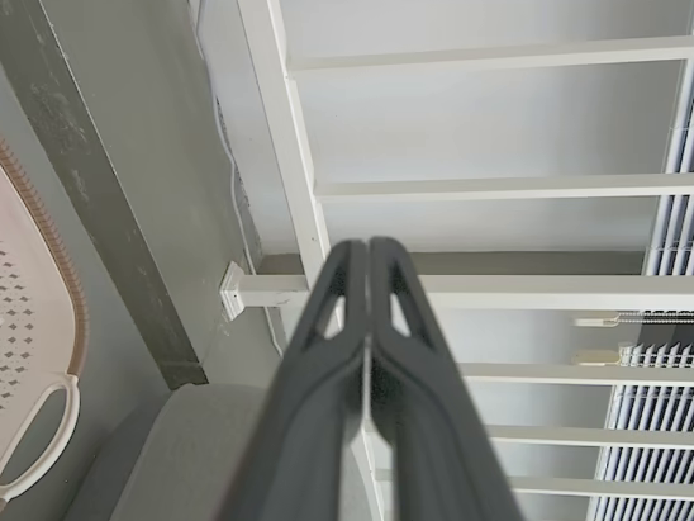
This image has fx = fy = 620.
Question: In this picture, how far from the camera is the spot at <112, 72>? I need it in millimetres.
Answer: 690 millimetres

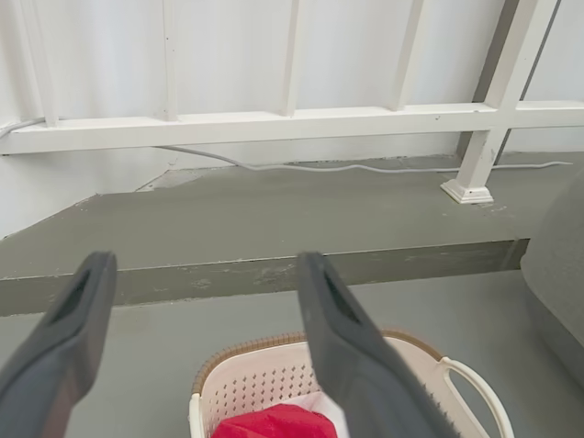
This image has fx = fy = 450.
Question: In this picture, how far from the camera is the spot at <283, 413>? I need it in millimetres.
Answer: 492 millimetres

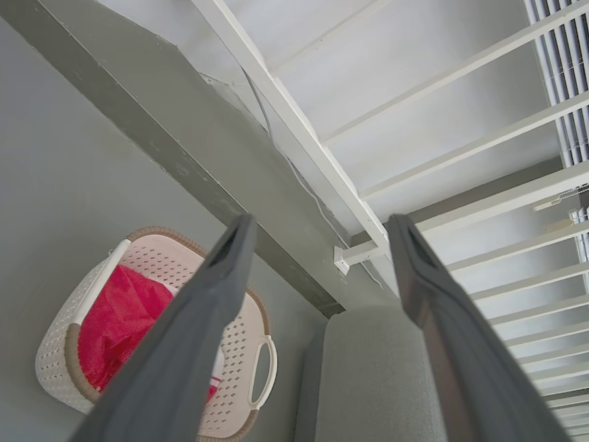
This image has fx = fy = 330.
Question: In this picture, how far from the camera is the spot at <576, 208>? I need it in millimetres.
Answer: 885 millimetres

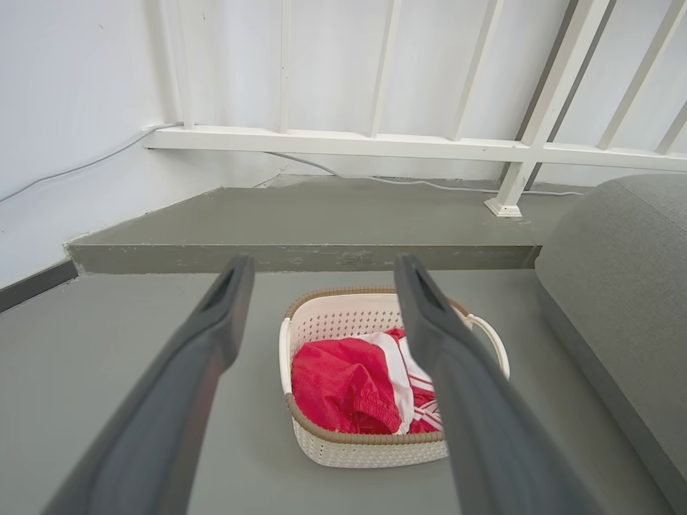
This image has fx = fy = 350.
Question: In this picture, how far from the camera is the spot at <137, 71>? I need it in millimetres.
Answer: 571 millimetres

